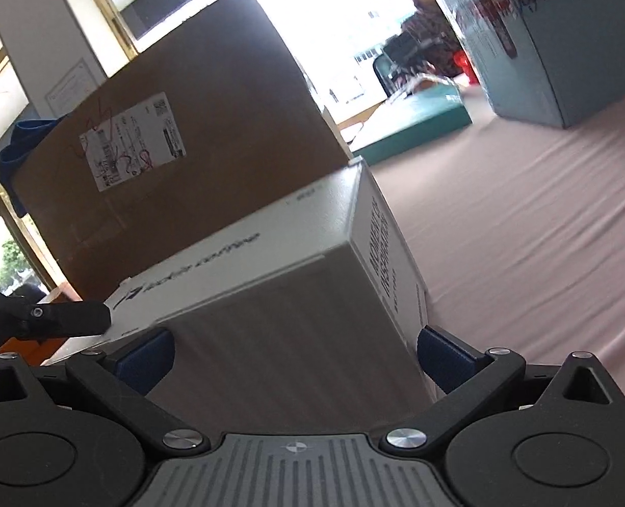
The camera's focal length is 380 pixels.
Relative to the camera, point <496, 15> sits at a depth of 305 mm.
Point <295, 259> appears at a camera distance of 120 mm.
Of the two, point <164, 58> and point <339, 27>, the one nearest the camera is point <164, 58>.
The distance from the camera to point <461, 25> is 388 mm.
